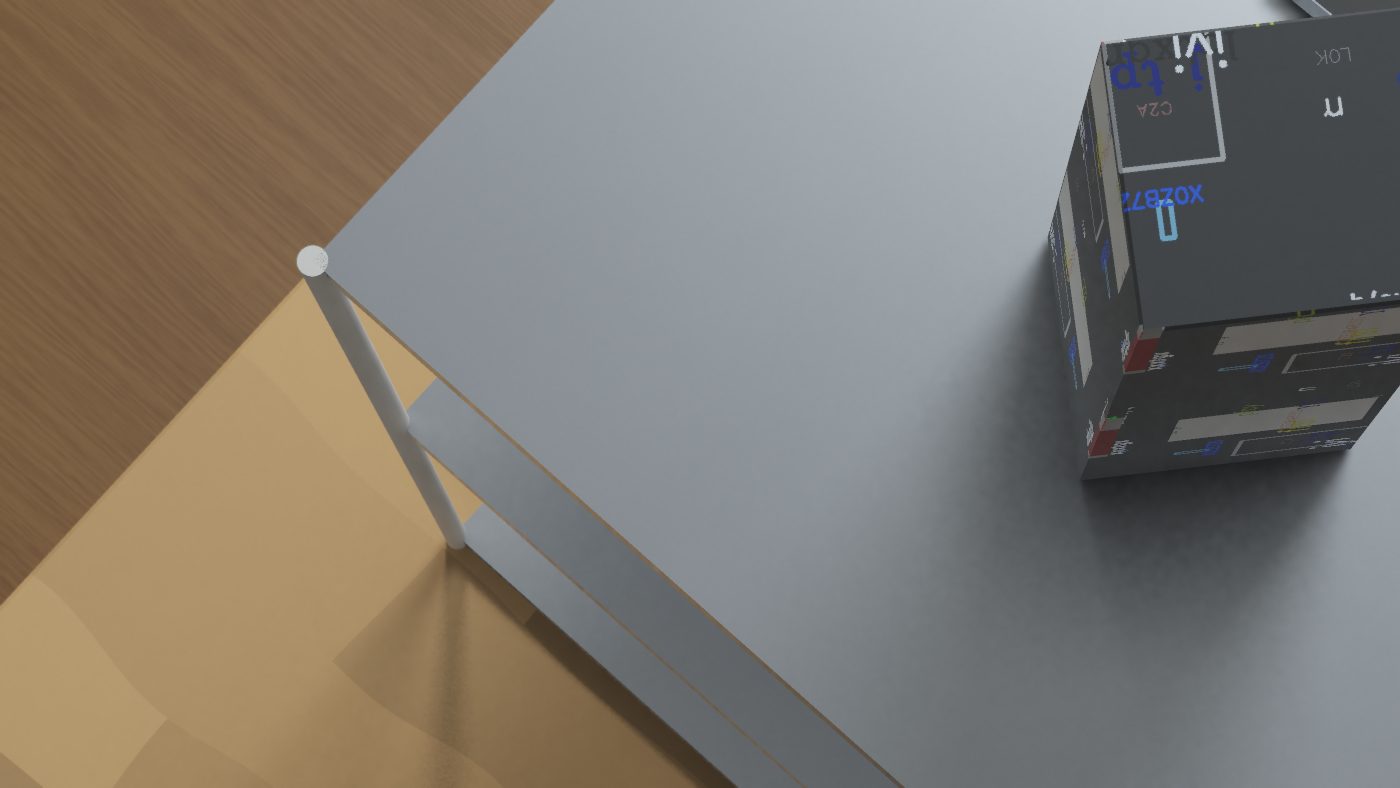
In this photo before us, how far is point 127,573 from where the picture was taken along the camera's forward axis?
160.5 centimetres

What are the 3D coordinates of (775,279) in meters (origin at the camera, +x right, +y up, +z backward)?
(0.020, 0.030, -1.114)

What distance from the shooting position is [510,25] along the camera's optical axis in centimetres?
249.5

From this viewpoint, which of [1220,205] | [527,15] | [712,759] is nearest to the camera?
[1220,205]

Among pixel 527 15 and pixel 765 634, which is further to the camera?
pixel 527 15

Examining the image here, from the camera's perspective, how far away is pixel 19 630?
1602mm

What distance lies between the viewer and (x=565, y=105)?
1.12 m

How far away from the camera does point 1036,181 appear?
43.99 inches

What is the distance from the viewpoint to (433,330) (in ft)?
3.65

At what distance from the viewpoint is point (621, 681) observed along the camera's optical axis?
5.188 ft

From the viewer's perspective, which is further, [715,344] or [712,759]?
[712,759]

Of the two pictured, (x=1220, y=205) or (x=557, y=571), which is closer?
(x=1220, y=205)

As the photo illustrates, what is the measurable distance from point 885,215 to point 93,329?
4.622 ft

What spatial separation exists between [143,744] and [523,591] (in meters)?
0.15

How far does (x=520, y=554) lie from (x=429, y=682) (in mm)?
60

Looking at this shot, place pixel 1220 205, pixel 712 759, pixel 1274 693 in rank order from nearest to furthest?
pixel 1220 205, pixel 1274 693, pixel 712 759

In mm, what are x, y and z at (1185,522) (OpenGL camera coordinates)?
(126, -33, -1100)

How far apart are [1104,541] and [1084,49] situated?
0.13m

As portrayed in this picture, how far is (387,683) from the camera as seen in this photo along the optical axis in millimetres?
1596

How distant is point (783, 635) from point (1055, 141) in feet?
0.49

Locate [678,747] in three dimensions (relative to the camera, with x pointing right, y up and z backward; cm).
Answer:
(-0.8, -13.3, -158.9)

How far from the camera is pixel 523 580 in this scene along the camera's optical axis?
62.56 inches

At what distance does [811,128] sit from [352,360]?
0.18m
